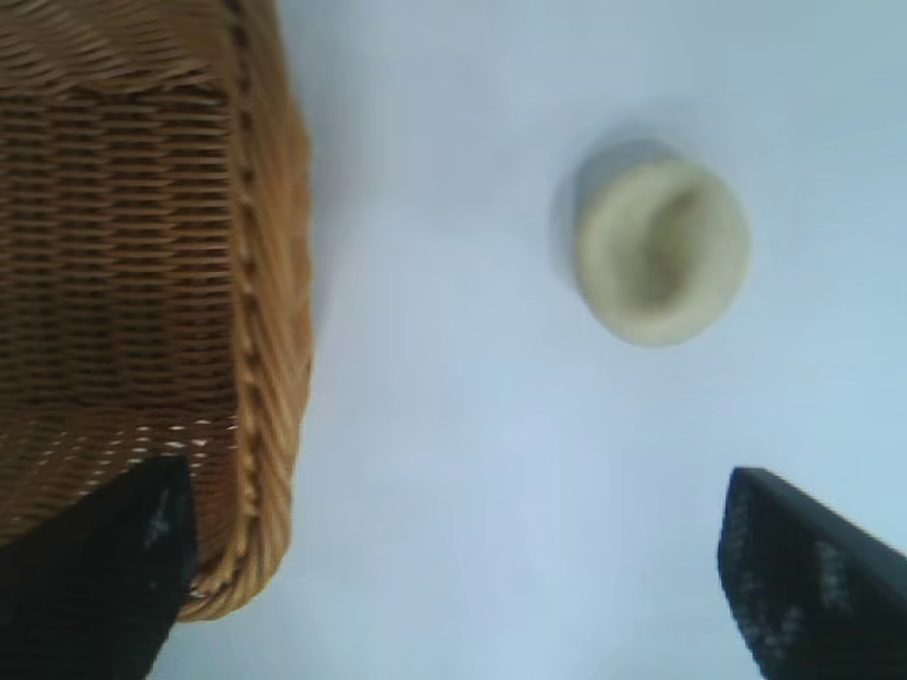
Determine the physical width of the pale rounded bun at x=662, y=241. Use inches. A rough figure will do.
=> ~2 inches
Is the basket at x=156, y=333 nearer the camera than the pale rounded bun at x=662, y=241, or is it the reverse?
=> the pale rounded bun
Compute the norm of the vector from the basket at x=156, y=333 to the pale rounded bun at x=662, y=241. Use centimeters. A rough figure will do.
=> ~19 centimeters
